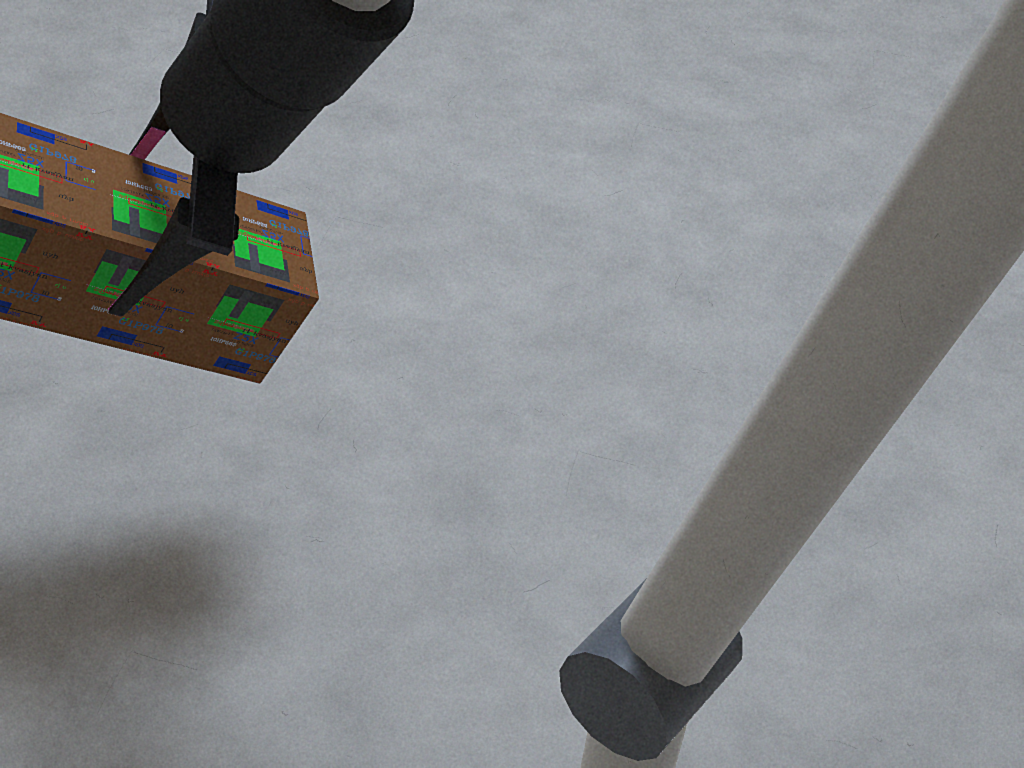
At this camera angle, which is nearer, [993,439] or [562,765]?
[562,765]

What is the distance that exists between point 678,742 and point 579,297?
53.7 centimetres

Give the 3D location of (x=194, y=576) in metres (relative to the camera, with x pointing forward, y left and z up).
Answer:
(0.854, 0.195, -0.118)

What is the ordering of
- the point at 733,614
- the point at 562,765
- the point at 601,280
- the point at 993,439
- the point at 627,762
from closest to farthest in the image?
the point at 733,614 → the point at 627,762 → the point at 562,765 → the point at 993,439 → the point at 601,280

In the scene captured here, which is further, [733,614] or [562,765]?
[562,765]

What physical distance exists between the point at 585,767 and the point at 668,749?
0.049m

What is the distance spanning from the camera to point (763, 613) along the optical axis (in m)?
0.871

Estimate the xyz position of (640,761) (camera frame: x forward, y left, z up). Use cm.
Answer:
(61.6, -5.7, -16.7)

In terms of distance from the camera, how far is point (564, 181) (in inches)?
48.59

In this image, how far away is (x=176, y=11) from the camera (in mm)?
1417

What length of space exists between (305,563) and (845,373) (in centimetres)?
50.7

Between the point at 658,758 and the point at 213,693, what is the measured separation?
29.2 centimetres

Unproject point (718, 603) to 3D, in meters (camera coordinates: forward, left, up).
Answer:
(0.530, -0.079, -0.084)

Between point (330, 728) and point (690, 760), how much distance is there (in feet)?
0.667

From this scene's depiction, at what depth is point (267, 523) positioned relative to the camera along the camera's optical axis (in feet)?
2.929

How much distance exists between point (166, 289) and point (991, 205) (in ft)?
1.484

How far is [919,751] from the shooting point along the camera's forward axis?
80.1 cm

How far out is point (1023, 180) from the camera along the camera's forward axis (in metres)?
0.371

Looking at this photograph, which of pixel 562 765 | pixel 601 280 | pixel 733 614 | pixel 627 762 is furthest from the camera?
pixel 601 280

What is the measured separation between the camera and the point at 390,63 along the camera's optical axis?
1372 mm

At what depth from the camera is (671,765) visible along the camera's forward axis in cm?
63.1

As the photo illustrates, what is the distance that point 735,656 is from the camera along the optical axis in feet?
1.989

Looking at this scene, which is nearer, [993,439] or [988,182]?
[988,182]
